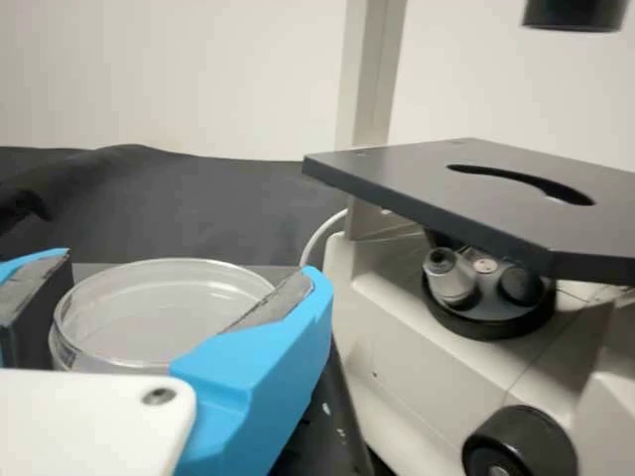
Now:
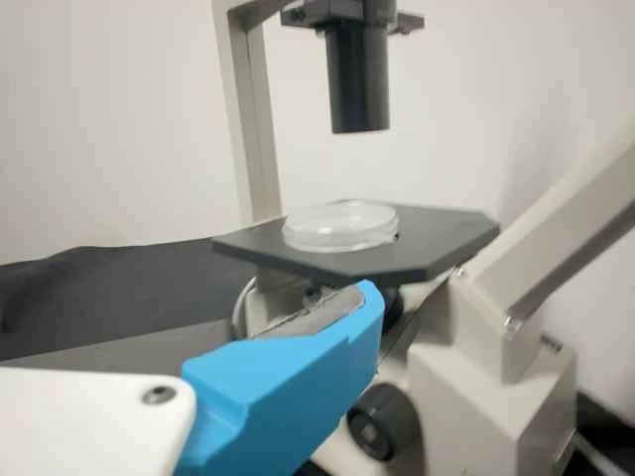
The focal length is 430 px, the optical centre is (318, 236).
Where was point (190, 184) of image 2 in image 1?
[257, 98]
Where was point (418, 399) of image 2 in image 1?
[584, 447]
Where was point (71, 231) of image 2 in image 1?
[128, 127]
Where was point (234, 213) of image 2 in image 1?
[298, 140]
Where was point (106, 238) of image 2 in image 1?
[162, 141]
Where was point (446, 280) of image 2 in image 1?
out of view
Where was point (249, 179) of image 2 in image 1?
[359, 87]
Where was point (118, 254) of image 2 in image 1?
[172, 160]
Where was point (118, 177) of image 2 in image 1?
[183, 75]
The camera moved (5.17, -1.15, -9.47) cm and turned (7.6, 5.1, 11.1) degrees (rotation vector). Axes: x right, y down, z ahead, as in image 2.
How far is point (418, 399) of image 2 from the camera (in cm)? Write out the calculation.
Same point in image 1: (584, 447)
Lens distortion: small
Without the rotation = (584, 447) rotated by (-7.6, -5.1, -11.1) degrees = (590, 454)
Shift in x = 590 − 418 = 172 px
Pixels from centre = 590 − 318 = 272 px
Depth = (focal length × move right − pixels from centre × move ahead) ÷ shift = (430 × 5.17 − 272 × (-9.47)) ÷ 172 = (2223.1 − (-2575.84)) ÷ 172 = 4798.94 ÷ 172 = 27.9 cm
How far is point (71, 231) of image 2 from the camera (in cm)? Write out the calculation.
Same point in image 1: (128, 127)
Lens distortion: small
Without the rotation = (128, 127) rotated by (-7.6, -5.1, -11.1) degrees = (72, 225)
Shift in y = 225 − 231 = -6 px, too small to triangulate
Depth by eye ≈ 113.5 cm
